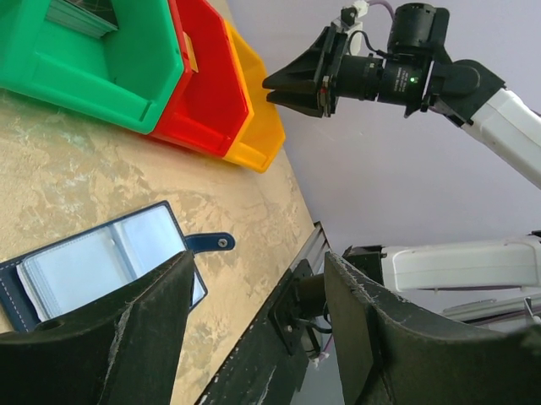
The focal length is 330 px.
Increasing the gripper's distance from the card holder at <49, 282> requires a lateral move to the right.
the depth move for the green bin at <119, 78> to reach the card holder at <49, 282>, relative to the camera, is closer
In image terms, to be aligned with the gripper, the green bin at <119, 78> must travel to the right.
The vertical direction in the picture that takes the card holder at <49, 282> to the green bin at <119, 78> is up.
